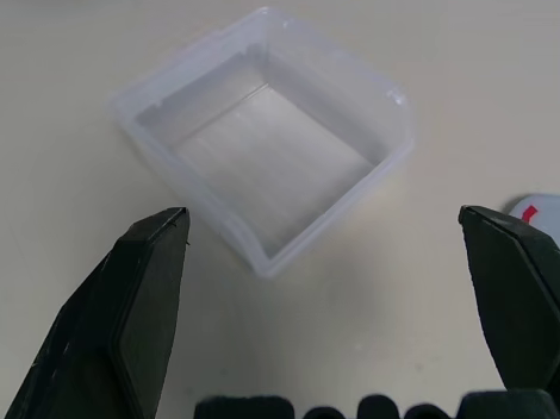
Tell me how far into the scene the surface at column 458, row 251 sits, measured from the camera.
I'd say 8.2 in.
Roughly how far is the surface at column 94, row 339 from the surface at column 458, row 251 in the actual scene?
Best guess: 6.7 in.
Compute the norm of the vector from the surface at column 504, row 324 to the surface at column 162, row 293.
It comes to 2.9 in.
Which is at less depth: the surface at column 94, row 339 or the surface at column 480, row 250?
The nearer one is the surface at column 94, row 339.
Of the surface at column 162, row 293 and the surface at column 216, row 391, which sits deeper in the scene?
The more distant is the surface at column 216, row 391.
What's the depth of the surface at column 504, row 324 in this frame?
Roughly 3.9 in.
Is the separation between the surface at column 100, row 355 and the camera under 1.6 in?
No.
